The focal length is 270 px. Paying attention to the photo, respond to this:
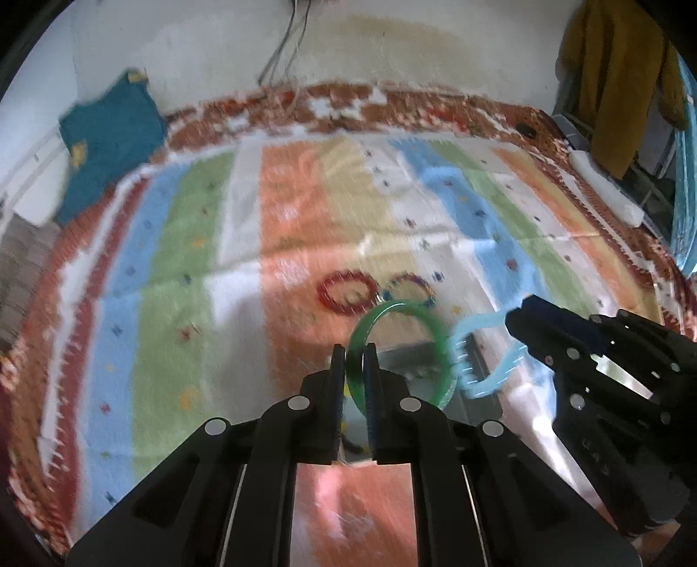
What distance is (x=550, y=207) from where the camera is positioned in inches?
20.17

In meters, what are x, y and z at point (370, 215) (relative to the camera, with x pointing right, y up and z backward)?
(0.027, 0.114, -0.413)

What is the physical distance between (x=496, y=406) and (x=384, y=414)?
0.751 ft

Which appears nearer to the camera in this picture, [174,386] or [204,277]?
[174,386]

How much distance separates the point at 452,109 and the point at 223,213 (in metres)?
0.83

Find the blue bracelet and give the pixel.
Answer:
[484,353]

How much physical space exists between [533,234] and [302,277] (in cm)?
43.8

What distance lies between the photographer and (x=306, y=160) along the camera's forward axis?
0.50 meters

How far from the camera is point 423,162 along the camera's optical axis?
54.1 centimetres

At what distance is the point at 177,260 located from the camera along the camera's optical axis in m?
0.33

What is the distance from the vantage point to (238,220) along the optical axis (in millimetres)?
391

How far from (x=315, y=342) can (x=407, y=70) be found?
1.00 m

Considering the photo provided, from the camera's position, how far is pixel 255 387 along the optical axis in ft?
0.80

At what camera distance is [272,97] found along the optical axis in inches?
27.55

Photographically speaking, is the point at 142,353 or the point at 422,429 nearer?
the point at 422,429

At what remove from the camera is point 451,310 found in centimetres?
31.9

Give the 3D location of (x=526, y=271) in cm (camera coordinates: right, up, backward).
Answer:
(27.8, 2.6, -36.7)

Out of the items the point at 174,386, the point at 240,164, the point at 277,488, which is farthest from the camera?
the point at 240,164
